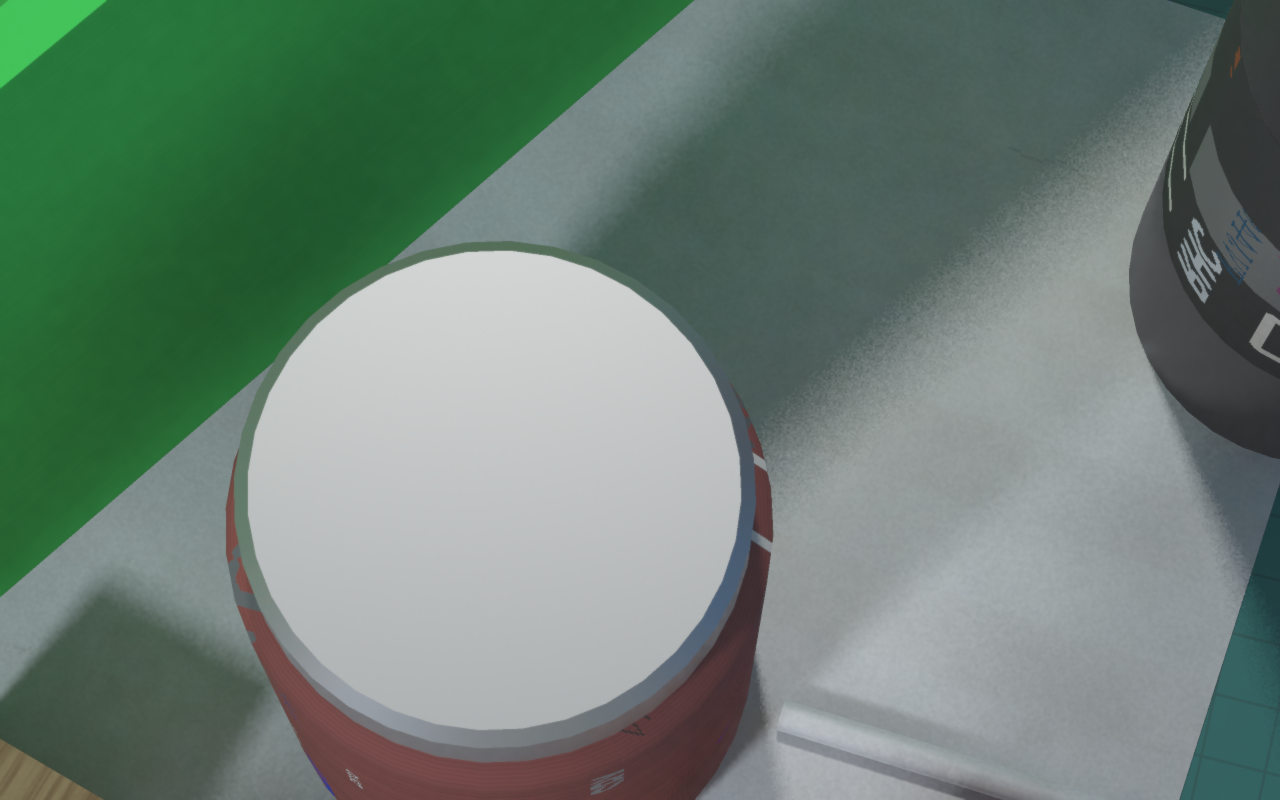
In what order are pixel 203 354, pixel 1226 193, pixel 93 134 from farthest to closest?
pixel 203 354 → pixel 1226 193 → pixel 93 134

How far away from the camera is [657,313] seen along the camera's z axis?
49.0 centimetres

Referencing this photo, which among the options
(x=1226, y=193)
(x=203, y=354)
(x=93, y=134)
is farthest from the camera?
(x=203, y=354)

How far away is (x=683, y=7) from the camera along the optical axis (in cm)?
61.9

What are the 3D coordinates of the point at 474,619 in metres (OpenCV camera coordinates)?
(-0.021, 0.028, 0.479)

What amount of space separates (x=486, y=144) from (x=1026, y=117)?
91mm

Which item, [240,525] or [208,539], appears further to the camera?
[208,539]

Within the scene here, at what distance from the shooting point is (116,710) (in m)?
0.588

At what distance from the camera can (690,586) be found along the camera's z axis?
1.577ft

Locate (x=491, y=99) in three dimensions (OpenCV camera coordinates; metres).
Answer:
(-0.023, -0.047, 0.580)

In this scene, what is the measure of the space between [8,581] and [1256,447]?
0.660 feet

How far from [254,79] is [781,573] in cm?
14.2

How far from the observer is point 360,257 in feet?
1.948

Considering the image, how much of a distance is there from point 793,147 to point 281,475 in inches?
6.17

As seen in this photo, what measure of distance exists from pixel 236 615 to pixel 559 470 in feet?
0.403

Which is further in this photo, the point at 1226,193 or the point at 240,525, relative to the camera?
the point at 1226,193

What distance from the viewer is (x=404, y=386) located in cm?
48.7

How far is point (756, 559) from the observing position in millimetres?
500

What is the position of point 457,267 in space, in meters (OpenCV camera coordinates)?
(-0.024, -0.018, 0.492)

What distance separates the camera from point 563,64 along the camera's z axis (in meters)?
0.594

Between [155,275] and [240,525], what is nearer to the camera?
[240,525]

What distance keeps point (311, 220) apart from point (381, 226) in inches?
1.18

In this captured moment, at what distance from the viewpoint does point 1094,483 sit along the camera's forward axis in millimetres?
598
